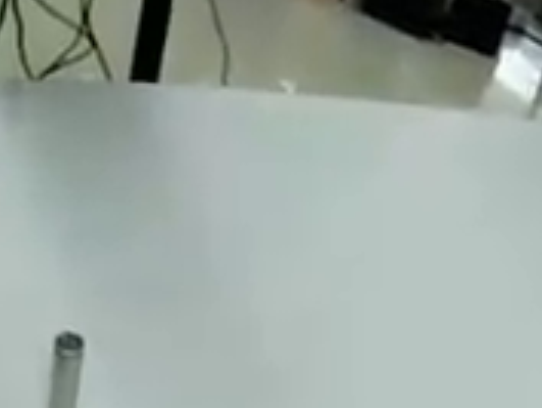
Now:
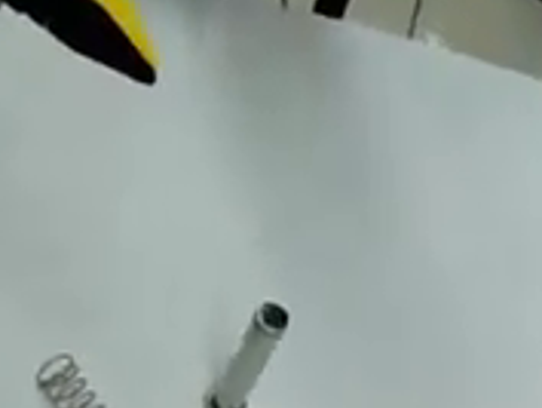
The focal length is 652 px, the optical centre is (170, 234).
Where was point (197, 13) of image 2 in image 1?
[14, 104]
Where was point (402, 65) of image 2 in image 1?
[211, 114]
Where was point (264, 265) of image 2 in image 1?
[86, 308]
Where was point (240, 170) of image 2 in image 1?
[59, 234]
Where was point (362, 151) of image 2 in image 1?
[175, 197]
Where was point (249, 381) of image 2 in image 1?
out of view
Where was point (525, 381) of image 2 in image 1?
[353, 368]
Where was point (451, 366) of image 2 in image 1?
[275, 367]
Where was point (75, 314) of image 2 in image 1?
out of view
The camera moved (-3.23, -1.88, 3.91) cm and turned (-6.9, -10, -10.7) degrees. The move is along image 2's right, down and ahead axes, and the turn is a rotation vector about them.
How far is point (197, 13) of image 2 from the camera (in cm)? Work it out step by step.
In image 1: (14, 104)
Lens distortion: too large to triangulate
Depth ≈ 50.2 cm
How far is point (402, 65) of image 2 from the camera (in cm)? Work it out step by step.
In image 1: (211, 114)
Lens distortion: too large to triangulate
Depth ≈ 52.5 cm
